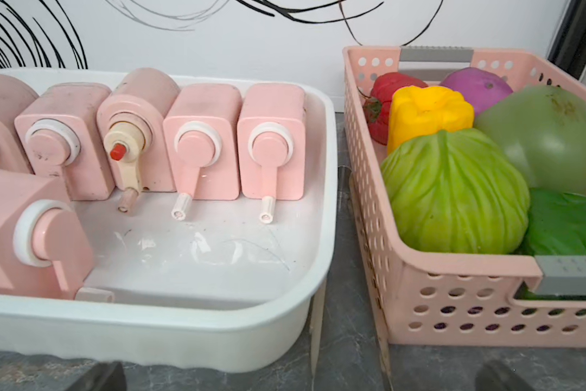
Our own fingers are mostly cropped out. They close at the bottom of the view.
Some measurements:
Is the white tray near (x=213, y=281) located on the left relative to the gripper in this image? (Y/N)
Y
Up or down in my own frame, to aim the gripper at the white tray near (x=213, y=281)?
down
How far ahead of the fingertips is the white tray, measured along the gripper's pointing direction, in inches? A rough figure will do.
5 inches
